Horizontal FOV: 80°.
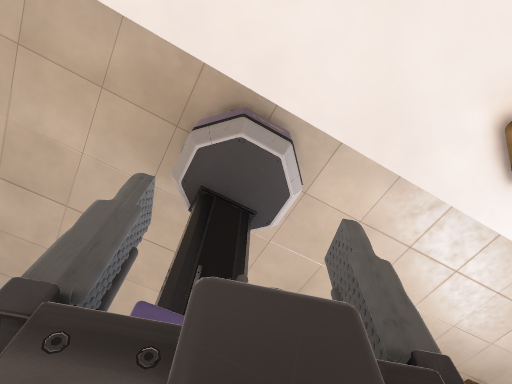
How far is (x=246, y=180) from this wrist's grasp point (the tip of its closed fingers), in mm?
997

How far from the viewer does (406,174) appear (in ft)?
1.323

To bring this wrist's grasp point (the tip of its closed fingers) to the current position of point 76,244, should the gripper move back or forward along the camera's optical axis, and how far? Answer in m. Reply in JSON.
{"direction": "back", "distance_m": 0.063}

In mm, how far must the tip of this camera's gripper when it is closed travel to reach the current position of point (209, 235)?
833

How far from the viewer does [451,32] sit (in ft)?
1.059

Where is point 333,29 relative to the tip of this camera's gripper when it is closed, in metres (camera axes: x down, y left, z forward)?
(-0.188, -0.088, 0.167)

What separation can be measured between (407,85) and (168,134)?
1.137 m

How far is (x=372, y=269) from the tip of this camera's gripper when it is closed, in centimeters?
6.5

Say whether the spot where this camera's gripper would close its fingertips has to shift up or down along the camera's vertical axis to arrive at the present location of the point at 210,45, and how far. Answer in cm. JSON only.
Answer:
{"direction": "up", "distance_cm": 17.6}

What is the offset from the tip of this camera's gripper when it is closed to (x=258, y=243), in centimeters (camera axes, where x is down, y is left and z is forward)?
(25.8, -1.8, 145.2)

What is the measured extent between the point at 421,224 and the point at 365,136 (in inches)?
53.58

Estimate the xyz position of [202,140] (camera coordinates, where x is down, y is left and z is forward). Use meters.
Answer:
(-0.186, 0.193, 1.095)

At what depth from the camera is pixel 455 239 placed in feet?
5.137

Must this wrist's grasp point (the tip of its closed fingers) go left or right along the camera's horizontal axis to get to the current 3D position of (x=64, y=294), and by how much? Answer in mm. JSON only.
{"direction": "left", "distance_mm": 45}

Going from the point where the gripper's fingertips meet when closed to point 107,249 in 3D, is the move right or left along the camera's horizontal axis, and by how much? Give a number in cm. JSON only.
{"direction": "left", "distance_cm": 4.3}

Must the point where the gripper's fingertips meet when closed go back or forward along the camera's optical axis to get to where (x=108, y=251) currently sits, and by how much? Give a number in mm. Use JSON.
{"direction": "back", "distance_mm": 60}

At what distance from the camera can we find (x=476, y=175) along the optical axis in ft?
1.317

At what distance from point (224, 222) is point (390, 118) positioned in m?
0.775

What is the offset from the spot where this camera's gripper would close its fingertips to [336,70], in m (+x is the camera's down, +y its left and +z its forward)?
(-0.152, -0.096, 0.186)

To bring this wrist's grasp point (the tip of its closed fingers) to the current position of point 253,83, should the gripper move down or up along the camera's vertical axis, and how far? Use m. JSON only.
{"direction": "up", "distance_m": 0.141}
